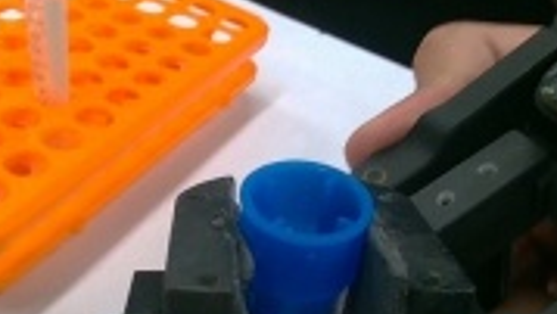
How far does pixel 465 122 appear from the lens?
140 mm

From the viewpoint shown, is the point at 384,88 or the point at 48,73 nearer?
the point at 48,73

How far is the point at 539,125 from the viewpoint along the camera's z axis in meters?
0.140

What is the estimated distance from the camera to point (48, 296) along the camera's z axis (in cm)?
27.0

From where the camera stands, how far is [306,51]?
0.495 m

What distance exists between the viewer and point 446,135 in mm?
140

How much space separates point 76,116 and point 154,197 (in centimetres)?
6.2

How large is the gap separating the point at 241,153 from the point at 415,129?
240 mm

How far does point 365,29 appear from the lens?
44.54 inches

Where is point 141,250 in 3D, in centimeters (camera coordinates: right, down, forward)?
(-6.3, 4.3, 30.4)

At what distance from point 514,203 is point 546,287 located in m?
0.044

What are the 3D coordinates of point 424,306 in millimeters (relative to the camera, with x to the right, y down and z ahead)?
(17, 17, 78)

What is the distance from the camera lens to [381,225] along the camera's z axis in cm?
9.5

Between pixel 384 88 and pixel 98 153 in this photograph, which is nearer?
pixel 98 153

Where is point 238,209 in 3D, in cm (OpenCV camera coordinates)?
(-0.6, 0.8, 9.8)

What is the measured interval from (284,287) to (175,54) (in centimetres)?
27.6

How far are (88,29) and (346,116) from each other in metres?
0.168

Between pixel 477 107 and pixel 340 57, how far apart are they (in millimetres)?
362

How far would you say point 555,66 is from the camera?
0.468 feet

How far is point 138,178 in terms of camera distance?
322mm

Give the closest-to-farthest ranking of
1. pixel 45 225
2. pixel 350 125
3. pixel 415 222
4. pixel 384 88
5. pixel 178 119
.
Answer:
pixel 415 222
pixel 45 225
pixel 178 119
pixel 350 125
pixel 384 88

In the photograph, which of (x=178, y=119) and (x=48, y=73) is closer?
(x=48, y=73)

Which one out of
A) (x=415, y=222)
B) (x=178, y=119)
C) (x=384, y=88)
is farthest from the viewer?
(x=384, y=88)
